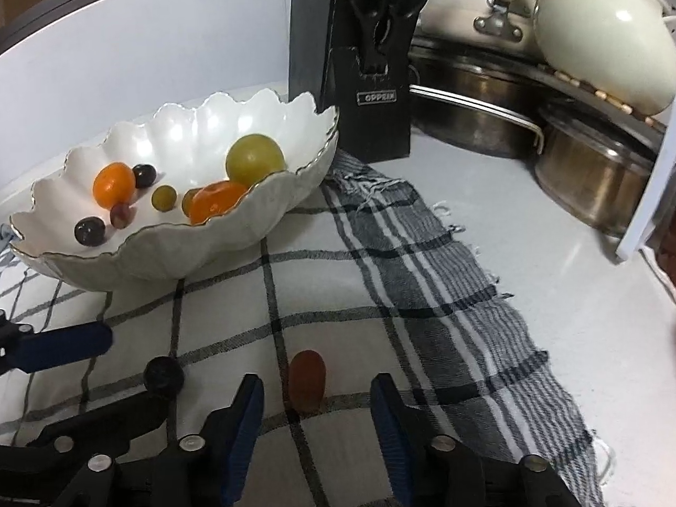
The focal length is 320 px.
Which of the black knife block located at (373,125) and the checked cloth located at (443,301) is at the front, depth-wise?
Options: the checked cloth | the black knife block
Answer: the checked cloth
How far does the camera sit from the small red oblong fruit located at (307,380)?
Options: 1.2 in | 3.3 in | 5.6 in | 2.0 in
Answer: 5.6 in
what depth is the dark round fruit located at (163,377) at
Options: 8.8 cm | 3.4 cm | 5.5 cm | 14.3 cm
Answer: 14.3 cm
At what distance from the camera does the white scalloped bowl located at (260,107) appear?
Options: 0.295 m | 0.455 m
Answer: 0.295 m
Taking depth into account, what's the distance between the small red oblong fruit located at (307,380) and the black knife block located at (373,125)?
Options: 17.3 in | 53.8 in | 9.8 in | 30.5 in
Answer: 9.8 in
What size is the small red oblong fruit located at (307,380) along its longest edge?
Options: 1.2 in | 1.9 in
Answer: 1.2 in
